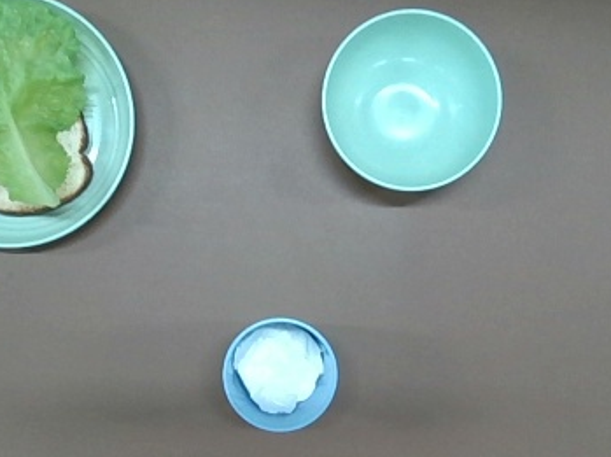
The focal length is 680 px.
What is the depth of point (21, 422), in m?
0.566
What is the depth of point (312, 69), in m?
0.552
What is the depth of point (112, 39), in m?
0.546
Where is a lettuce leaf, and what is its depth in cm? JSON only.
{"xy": [13, 83], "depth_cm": 51.3}
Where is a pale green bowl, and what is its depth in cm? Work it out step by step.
Pixel: (414, 83)
Opposite edges: (412, 9), (412, 189)
Size in the image = 189 − 9 = 180 px
Actual size ≈ 13.5 cm
Depth = focal length × actual size / size in the image = 680 × 13.5 / 180 = 51.0 cm
